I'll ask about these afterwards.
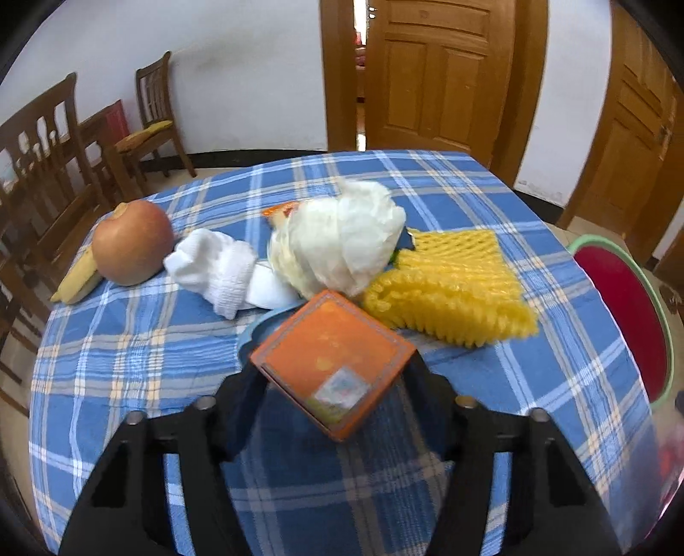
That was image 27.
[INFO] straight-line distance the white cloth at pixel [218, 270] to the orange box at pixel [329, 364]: 3.5 inches
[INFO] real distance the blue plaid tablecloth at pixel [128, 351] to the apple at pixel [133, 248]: 2.9 inches
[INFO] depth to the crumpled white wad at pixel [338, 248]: 3.5 inches
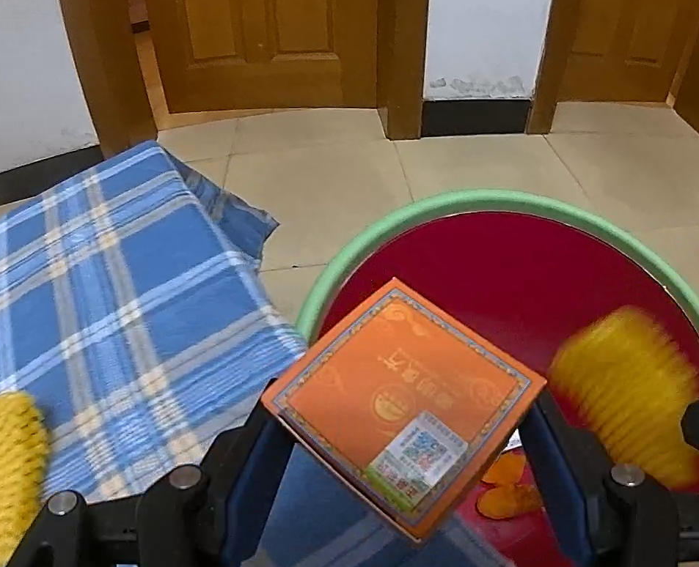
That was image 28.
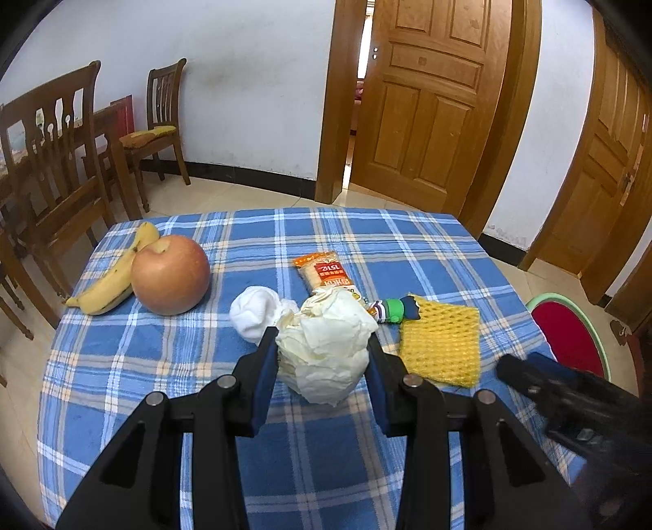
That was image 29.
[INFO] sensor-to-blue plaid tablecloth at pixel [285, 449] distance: 5.2 inches
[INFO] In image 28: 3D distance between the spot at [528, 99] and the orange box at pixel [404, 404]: 54.8 inches
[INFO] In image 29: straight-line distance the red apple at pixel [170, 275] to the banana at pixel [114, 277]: 3.3 inches
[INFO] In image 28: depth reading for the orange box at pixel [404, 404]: 3.4 inches
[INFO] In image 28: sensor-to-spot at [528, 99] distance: 48.4 inches
